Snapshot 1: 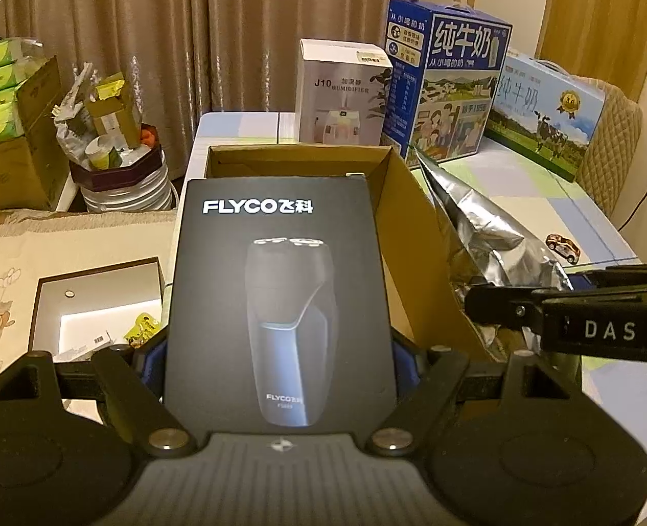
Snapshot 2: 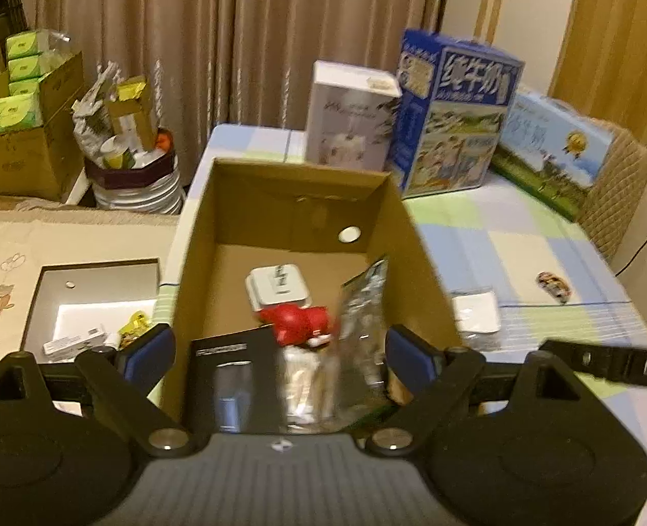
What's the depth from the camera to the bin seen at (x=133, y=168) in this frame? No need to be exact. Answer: About 39 inches from the camera.
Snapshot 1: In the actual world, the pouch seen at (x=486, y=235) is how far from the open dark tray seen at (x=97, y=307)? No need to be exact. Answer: Roughly 28 inches in a straight line.
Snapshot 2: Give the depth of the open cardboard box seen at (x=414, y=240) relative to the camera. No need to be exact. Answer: 15 inches, roughly.
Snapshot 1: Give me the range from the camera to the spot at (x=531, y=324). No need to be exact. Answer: 6 inches.
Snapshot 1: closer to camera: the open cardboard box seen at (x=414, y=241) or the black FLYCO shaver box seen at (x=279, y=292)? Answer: The closer one is the black FLYCO shaver box.
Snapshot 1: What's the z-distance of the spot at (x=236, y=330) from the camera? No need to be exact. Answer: The depth is 5 inches.
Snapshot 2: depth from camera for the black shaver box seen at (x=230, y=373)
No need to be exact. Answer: 12 inches.
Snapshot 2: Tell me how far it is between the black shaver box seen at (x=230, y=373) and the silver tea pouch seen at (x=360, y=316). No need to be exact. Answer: Approximately 5 inches.
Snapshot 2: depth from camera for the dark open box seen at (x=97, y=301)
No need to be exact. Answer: It's roughly 26 inches from the lens.
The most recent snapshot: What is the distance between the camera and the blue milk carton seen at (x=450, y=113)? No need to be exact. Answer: Looks like 22 inches.
